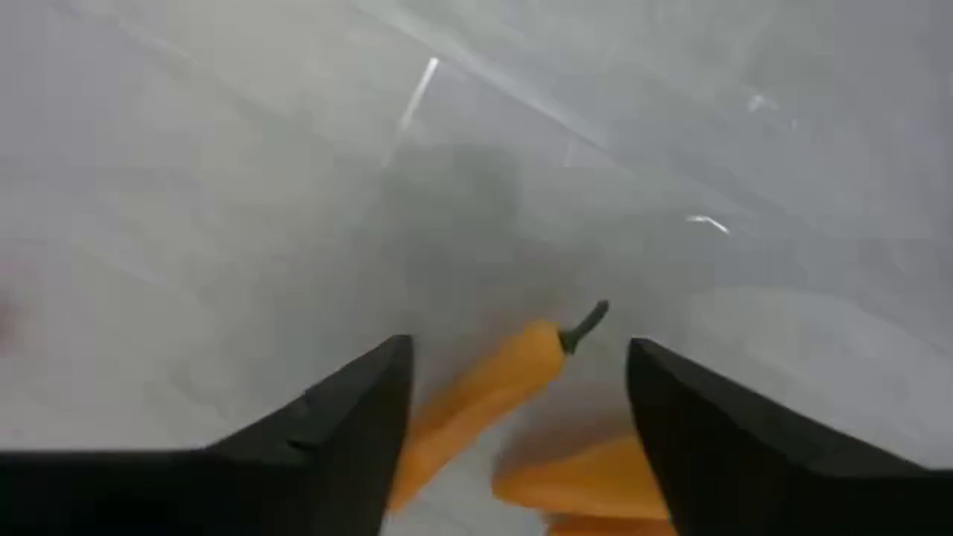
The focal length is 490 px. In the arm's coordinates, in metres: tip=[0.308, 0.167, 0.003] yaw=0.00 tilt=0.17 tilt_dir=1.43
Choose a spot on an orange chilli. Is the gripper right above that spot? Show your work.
Orange chilli: pixel (512, 358)
Spot straight below the gripper: (525, 352)
Offset right in the image ≈ -0.004 m
Offset up in the image ≈ 0.001 m
Image right, in the arm's axes = (cos(yaw), sin(yaw)) = (cos(0.00), sin(0.00)) = (1.000, 0.000)
Image up, in the arm's axes = (-sin(yaw), cos(yaw)) = (0.000, 1.000)
Move = offset right * image right + offset up * image up = -0.004 * (1.000, 0.000) + 0.001 * (0.000, 1.000) = (-0.004, 0.001) m
Target = tip + move = (0.308, 0.167) + (-0.004, 0.001) = (0.304, 0.168) m
Distance to move = sqrt((-0.004)^2 + 0.001^2) = 0.004 m
Lined up (within 0.02 m)? 0.004 < 0.02, so yes
